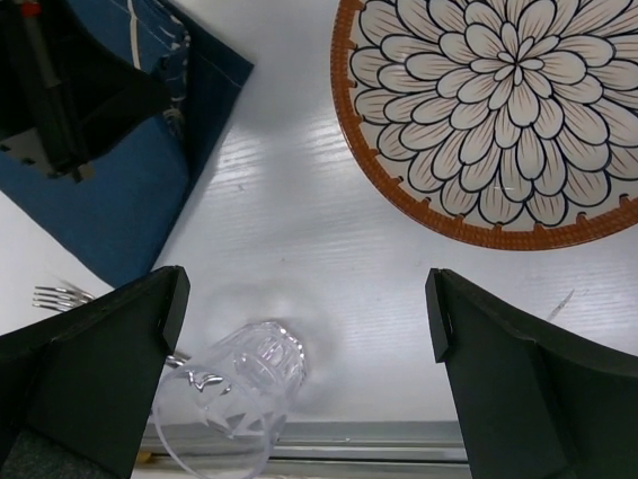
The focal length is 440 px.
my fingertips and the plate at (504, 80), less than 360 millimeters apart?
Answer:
yes
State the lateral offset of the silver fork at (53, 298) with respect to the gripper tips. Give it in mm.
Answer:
252 millimeters left
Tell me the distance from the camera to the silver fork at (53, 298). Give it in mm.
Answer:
~418 millimeters
